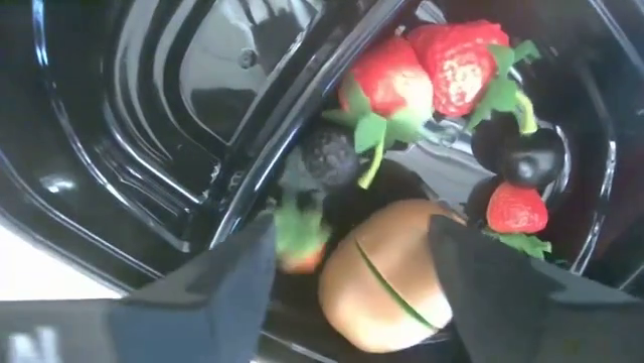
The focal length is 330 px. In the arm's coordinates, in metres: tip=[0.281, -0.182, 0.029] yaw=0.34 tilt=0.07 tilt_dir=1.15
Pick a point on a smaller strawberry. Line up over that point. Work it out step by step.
Smaller strawberry: pixel (516, 211)
Where the gripper would land: (345, 208)
Error right in the picture ≈ 0.069 m
Error up in the picture ≈ 0.000 m
Picture right, in the arm's axes = (cos(yaw), sin(yaw)) = (cos(0.34), sin(0.34)) = (0.943, 0.333)
Picture up, in the arm's axes = (-sin(yaw), cos(yaw)) = (-0.333, 0.943)
Move = error right · picture right + error up · picture up = 0.069 · (0.943, 0.333) + 0.000 · (-0.333, 0.943) = (0.065, 0.023) m
Target = tip + move = (0.281, -0.182) + (0.065, 0.023) = (0.346, -0.159) m
Length of the move = √(0.065² + 0.023²) = 0.069 m
Lined up before moving (within 0.02 m)? 0.069 ≥ 0.02, so no
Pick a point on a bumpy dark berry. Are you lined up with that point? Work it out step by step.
Bumpy dark berry: pixel (327, 156)
Where the gripper would land: (345, 208)
Error right in the picture ≈ -0.009 m
Error up in the picture ≈ 0.026 m
Picture right, in the arm's axes = (cos(yaw), sin(yaw)) = (cos(0.34), sin(0.34)) = (0.943, 0.333)
Picture up, in the arm's axes = (-sin(yaw), cos(yaw)) = (-0.333, 0.943)
Move = error right · picture right + error up · picture up = -0.009 · (0.943, 0.333) + 0.026 · (-0.333, 0.943) = (-0.017, 0.022) m
Target = tip + move = (0.281, -0.182) + (-0.017, 0.022) = (0.264, -0.160) m
Length of the move = √((-0.017)² + 0.022²) = 0.028 m
Lined up (within 0.02 m)? 0.028 ≥ 0.02, so no
